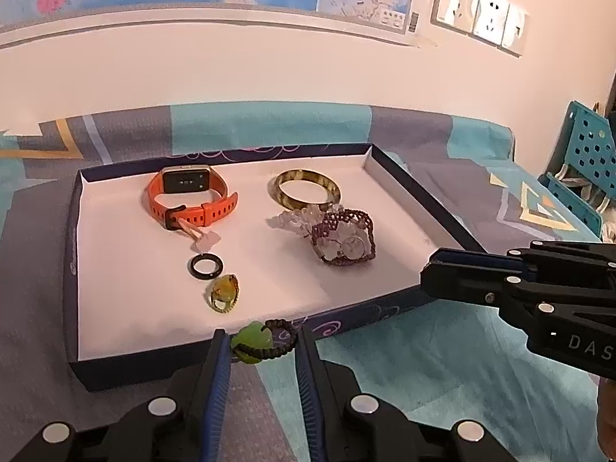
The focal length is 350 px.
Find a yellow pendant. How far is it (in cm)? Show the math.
Location: (223, 293)
Edge pixels: (220, 312), (227, 274)
Size in the image = sqrt((227 - 220)^2 + (312 - 274)^2) = 39 px
Physical size: about 2.5 cm
Depth = focal length * physical size / size in the image = 350 * 2.5 / 39 = 22.4 cm
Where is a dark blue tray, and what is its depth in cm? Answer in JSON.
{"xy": [73, 246], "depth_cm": 21.2}
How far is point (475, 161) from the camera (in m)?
0.45
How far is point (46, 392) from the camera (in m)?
0.16
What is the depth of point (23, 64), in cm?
26.1
